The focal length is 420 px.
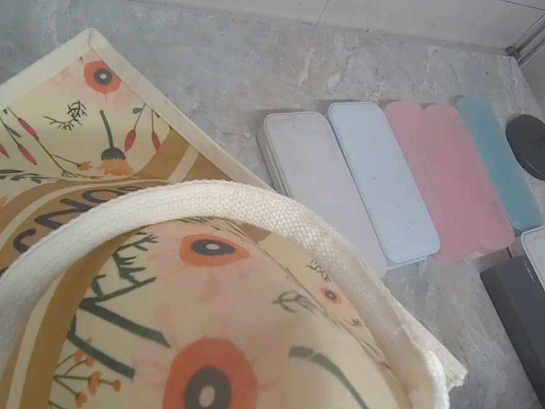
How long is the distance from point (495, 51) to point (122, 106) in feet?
2.337

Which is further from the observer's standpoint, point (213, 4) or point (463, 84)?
point (463, 84)

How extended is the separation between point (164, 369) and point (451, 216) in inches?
18.91

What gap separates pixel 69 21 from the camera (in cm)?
46.0

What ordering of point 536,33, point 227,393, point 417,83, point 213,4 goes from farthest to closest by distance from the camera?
point 536,33 > point 417,83 > point 213,4 > point 227,393

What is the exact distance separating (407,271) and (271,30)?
1.128 ft

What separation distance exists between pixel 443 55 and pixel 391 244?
401 mm

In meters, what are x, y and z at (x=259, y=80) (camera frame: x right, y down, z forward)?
(-0.016, -0.140, 0.523)

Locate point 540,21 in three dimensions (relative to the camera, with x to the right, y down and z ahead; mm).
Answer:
(495, -312, 767)

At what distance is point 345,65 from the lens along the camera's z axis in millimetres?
596

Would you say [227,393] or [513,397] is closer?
[227,393]

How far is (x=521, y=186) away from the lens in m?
0.619

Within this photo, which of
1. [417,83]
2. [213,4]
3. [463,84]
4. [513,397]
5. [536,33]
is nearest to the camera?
[513,397]

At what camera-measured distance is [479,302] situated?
50.3 centimetres

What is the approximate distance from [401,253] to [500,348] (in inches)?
7.01

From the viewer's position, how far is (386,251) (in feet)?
1.484

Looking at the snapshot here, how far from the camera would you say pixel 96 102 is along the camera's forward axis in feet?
1.259

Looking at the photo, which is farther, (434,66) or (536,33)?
(536,33)

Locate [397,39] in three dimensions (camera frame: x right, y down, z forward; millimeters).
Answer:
(199, -242, 670)

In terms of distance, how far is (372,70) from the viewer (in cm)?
61.3

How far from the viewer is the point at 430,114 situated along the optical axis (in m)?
0.597

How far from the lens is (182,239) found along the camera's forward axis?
0.524ft

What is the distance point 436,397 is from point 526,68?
890mm
